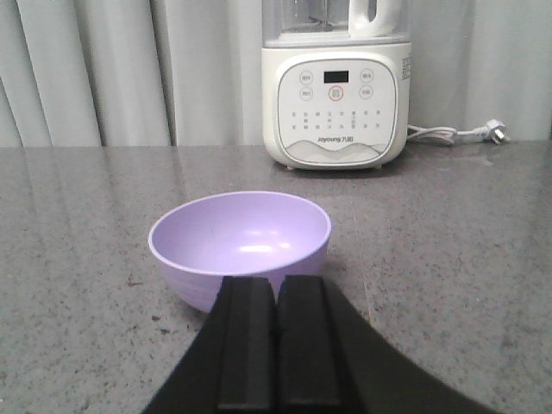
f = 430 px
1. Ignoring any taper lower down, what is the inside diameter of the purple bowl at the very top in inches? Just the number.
5
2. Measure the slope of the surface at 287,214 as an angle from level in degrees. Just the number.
58
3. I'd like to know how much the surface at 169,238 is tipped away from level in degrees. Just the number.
65
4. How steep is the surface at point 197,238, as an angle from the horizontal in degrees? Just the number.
57
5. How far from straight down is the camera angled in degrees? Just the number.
67
